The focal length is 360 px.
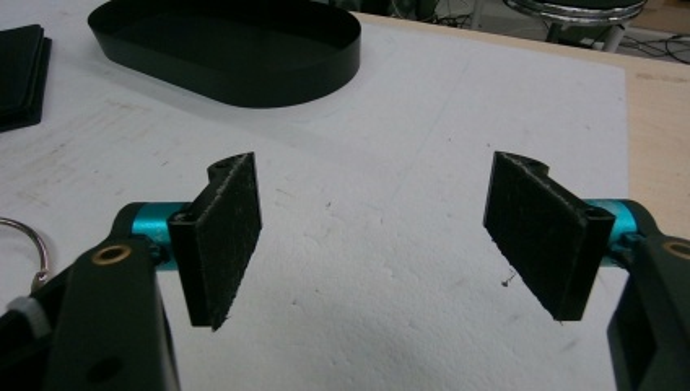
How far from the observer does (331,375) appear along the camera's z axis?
13.9 centimetres

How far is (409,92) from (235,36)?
0.210 meters

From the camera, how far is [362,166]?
8.91 inches

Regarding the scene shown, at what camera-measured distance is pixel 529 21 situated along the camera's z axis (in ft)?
6.540

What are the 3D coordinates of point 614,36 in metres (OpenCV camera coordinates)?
(0.947, -0.556, 1.234)

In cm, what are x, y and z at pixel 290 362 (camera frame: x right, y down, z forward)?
(-2.2, 6.8, 14.4)

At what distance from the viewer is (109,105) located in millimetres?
290

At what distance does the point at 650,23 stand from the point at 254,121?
7.837 feet

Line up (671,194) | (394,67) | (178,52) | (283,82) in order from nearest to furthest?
(671,194), (283,82), (394,67), (178,52)

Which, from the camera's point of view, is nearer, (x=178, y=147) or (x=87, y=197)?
(x=87, y=197)

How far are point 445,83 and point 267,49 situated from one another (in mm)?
178

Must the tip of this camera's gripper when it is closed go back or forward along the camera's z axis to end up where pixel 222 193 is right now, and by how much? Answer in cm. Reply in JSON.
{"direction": "back", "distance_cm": 2.9}

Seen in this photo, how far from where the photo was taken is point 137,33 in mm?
393

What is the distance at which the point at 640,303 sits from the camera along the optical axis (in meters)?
0.065

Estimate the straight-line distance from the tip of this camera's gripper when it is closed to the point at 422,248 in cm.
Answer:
7.8

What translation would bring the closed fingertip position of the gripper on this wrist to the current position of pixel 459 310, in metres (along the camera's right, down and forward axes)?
(0.042, 0.045, 0.045)

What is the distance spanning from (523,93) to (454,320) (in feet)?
0.695

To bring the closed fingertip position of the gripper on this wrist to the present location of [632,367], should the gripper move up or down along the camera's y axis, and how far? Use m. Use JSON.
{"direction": "down", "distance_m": 0.025}

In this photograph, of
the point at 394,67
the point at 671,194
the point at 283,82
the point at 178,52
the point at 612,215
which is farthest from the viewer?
the point at 178,52

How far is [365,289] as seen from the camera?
166 millimetres

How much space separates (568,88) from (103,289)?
13.25 inches

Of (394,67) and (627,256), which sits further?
(394,67)

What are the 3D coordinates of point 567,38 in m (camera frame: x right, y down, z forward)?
(1.124, -0.792, 1.774)

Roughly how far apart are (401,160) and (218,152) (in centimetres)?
12.3

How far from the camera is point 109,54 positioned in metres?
0.339

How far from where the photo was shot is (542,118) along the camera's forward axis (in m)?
0.260

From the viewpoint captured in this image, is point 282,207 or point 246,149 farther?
point 246,149
